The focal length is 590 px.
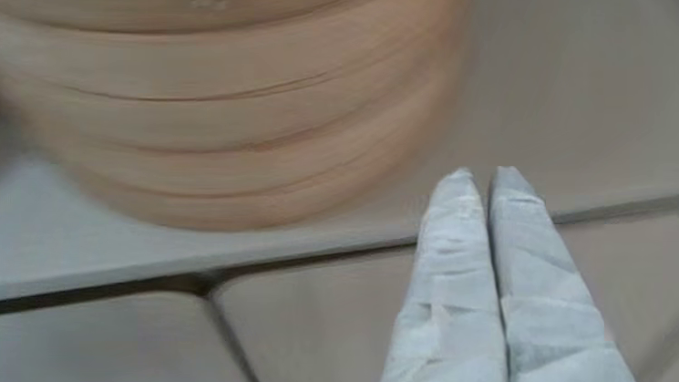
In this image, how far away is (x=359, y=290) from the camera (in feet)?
1.306

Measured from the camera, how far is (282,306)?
1.322 feet

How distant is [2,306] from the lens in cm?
37.8

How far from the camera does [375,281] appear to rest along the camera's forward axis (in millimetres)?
384

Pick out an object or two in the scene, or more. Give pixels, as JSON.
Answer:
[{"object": "counter", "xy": [622, 110]}]

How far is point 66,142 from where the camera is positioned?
0.337m

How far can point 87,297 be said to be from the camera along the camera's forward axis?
0.379 metres

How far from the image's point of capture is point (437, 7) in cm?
34.4
